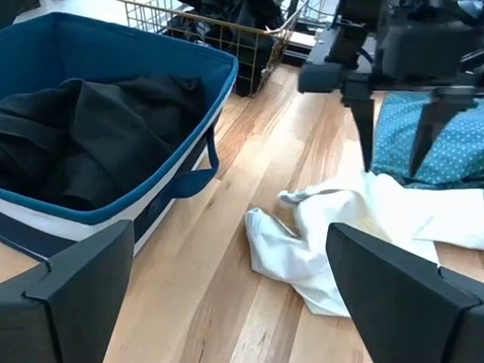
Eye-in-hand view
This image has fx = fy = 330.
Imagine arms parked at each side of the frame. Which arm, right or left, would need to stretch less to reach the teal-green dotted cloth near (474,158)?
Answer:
Right
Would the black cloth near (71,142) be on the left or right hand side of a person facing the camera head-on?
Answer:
Right
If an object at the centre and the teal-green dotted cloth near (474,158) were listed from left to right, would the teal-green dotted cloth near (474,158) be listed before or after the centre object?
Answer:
After
